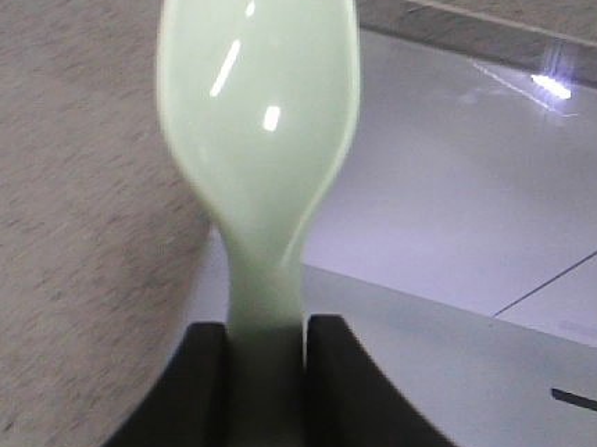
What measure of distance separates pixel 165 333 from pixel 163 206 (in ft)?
0.269

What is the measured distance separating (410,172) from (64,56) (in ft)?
1.165

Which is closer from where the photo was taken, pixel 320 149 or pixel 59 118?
pixel 320 149

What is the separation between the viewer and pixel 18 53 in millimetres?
472

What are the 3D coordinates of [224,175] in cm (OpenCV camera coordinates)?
(-1.3, -0.8, 11.9)

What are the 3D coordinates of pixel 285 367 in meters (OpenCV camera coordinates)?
(-0.002, 0.023, 0.113)

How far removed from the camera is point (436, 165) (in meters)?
0.660

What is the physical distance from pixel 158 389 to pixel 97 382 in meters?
0.320

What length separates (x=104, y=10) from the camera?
1.610 feet

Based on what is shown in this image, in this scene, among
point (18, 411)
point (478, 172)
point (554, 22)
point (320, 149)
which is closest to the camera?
point (320, 149)

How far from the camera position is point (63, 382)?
0.389 meters

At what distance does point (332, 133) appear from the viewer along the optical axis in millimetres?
123

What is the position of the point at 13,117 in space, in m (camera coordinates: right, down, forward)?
(-0.191, -0.071, 0.452)

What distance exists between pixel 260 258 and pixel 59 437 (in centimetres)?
31.1

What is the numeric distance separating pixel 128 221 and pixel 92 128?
74 mm

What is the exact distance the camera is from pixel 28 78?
1.524ft

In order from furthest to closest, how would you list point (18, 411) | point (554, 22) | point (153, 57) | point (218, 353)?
point (554, 22) > point (153, 57) > point (18, 411) > point (218, 353)

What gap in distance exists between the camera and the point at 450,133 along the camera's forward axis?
57.2 cm

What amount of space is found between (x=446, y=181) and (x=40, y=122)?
1.317 ft

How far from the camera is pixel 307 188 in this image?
12.1 centimetres

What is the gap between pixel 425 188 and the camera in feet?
2.355

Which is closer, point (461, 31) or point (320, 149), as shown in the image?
point (320, 149)

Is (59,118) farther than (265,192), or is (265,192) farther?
(59,118)
